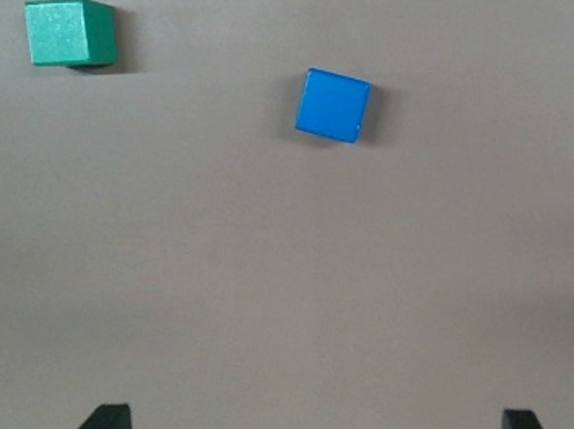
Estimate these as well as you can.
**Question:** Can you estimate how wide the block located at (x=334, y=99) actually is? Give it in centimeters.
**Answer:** 5.0

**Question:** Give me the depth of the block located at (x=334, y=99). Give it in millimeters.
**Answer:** 478

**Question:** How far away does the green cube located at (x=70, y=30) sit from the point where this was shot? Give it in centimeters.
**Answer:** 49.3

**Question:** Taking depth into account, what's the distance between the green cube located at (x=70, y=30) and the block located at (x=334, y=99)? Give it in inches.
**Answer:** 8.6

